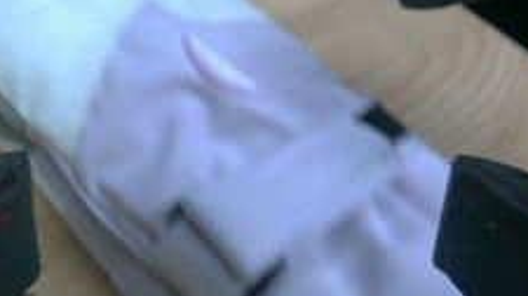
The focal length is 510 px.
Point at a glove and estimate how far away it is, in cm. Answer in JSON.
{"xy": [242, 189], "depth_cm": 13.2}
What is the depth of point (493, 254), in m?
0.082
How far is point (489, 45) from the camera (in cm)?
36.9
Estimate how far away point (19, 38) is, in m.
0.157
